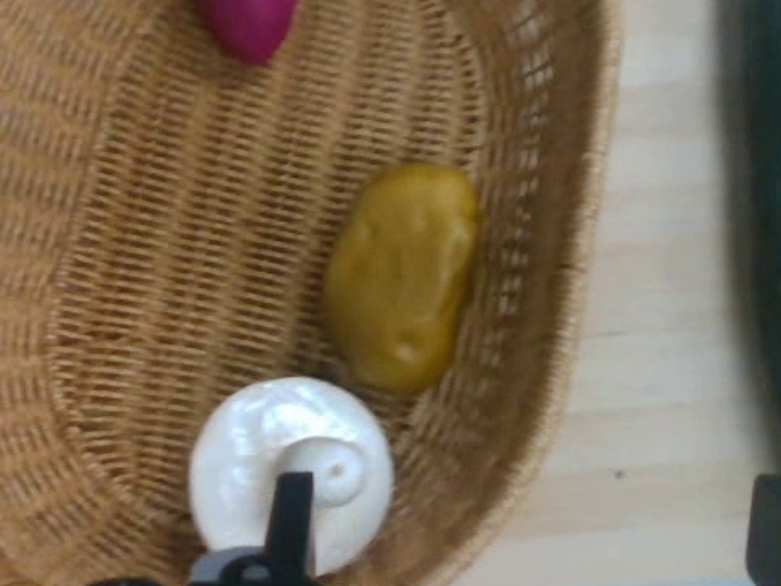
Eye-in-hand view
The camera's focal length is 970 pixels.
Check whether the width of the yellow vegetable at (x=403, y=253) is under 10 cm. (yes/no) Yes.
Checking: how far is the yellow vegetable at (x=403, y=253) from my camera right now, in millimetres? 369
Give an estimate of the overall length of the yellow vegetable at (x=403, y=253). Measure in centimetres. 8.9
